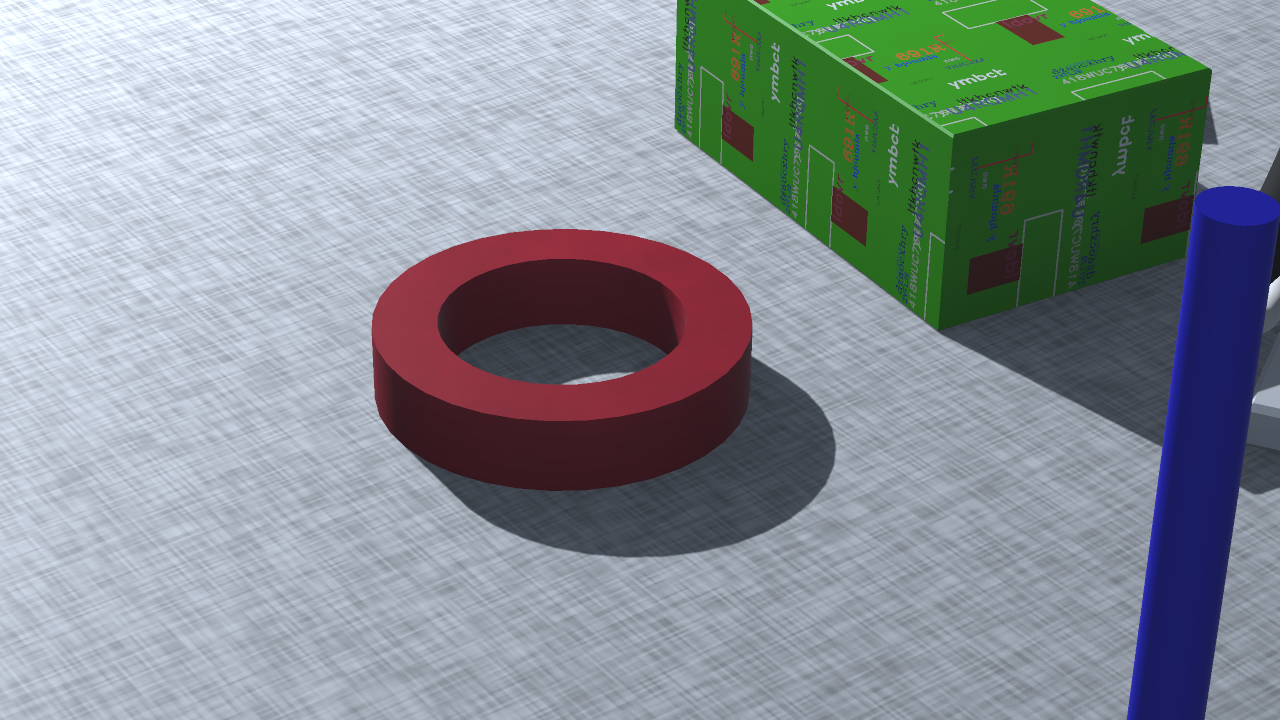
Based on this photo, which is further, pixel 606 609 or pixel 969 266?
pixel 969 266

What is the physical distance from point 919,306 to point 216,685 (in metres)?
0.279

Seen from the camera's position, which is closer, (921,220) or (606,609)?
(606,609)

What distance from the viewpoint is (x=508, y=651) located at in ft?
2.360

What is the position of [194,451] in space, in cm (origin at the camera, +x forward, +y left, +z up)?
(80.1, 13.2, -2.7)

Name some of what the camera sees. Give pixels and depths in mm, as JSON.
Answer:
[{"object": "box", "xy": [953, 138], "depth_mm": 829}]

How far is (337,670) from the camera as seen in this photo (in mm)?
711

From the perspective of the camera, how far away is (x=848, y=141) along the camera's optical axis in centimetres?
88.3

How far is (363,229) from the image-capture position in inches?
36.22

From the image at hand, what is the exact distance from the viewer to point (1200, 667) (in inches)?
21.82

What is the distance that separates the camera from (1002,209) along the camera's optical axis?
0.854 m

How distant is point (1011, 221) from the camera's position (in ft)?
2.816

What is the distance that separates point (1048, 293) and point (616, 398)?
0.574 ft

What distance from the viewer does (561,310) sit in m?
0.864

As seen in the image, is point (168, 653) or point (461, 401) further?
point (461, 401)

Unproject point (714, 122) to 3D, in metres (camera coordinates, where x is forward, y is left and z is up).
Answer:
(0.959, -0.026, 0.084)

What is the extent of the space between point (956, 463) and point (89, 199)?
0.327 metres

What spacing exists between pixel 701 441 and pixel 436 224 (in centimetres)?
16.9
